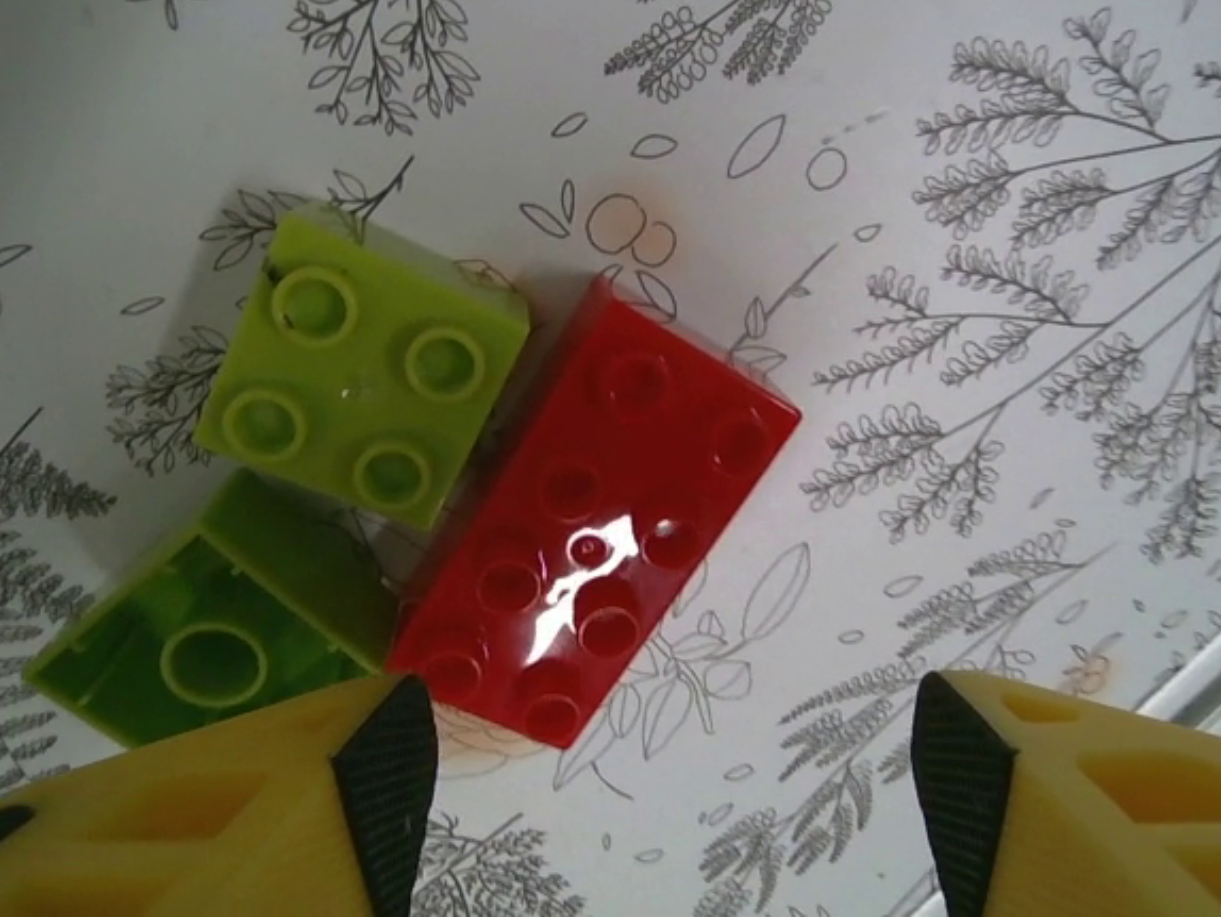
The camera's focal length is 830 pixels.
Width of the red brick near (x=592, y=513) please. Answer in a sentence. Measured across, the red brick near (x=592, y=513) comes to 3.2 cm.
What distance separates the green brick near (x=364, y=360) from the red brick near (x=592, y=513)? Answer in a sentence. A straight line from the green brick near (x=364, y=360) to the red brick near (x=592, y=513) would be 3.5 cm long.
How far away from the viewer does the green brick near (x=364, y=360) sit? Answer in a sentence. The distance between the lens and the green brick near (x=364, y=360) is 10.1 cm.
